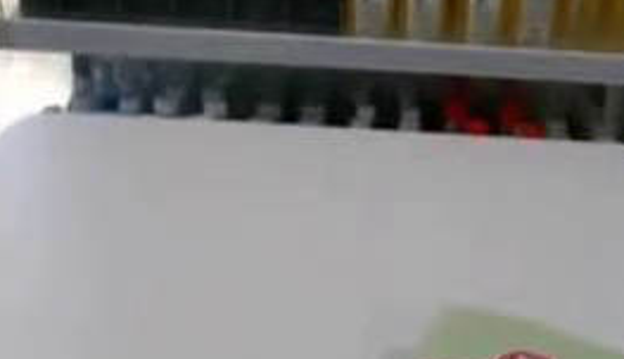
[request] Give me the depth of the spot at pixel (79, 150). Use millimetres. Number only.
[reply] 486
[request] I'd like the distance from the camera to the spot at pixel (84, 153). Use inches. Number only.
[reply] 19.0
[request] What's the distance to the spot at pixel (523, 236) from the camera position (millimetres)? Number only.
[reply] 397
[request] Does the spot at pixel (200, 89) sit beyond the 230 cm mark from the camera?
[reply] No.
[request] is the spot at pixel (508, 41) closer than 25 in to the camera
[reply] No.
